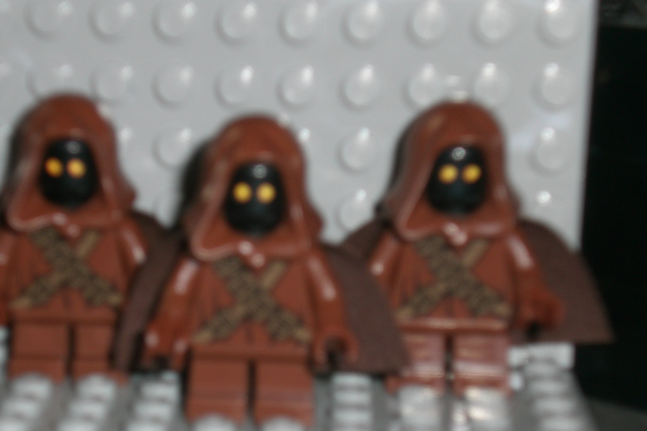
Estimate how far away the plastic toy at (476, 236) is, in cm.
25.4
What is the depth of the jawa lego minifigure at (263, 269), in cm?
24.0
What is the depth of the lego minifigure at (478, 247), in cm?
25.4
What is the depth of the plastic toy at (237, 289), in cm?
24.0
